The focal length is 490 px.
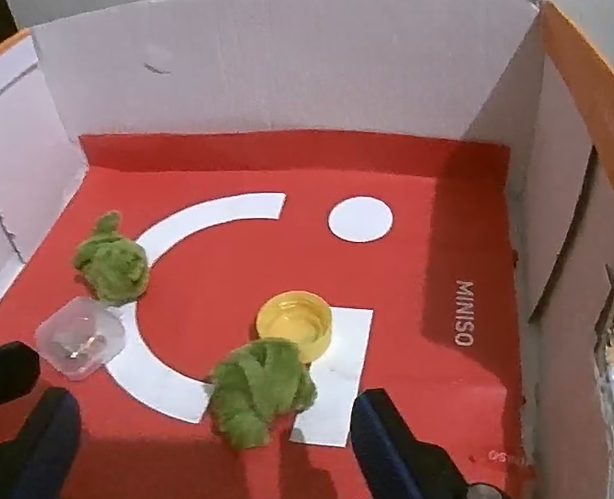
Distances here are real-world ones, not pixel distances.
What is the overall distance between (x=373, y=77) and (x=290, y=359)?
0.476 ft

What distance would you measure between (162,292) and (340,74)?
0.14 m

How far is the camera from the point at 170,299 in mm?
224

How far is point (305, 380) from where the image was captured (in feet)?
0.56

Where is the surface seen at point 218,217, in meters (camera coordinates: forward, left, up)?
(0.262, 0.047, 0.017)

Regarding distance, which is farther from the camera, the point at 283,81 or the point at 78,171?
the point at 78,171

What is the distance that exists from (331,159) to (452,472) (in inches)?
8.13

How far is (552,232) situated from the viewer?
0.19 meters

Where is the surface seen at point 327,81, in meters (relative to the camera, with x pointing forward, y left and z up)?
(0.242, -0.013, 0.085)

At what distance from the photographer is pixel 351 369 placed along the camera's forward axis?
19.0cm

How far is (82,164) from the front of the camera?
30.2cm

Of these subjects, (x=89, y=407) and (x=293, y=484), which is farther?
(x=89, y=407)

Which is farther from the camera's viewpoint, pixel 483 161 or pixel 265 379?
pixel 483 161

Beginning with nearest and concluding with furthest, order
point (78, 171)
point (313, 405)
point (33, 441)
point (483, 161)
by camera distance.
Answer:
point (33, 441) < point (313, 405) < point (483, 161) < point (78, 171)

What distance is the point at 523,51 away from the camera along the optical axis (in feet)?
0.66

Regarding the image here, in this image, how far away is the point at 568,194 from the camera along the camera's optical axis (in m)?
0.17

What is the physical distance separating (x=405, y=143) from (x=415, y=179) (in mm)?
21

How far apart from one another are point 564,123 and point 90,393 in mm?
224

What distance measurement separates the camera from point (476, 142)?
0.24 meters

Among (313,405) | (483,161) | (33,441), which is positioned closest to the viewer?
(33,441)

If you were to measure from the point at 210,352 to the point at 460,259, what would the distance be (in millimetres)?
121

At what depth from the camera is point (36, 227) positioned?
0.856 ft

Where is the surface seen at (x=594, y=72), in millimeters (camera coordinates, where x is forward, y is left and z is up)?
(134, -96, 57)
